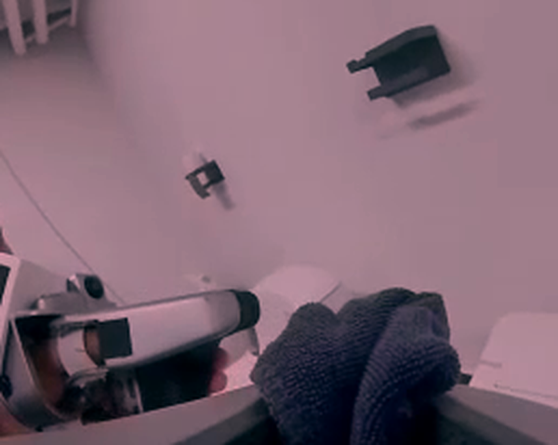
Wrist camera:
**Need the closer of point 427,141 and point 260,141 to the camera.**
point 427,141

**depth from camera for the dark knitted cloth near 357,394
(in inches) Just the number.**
3.2

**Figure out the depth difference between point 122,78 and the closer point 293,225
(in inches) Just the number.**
25.5

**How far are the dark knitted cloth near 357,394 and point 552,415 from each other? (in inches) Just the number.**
2.0

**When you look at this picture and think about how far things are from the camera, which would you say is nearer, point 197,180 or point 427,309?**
point 427,309

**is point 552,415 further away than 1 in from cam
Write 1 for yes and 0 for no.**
1

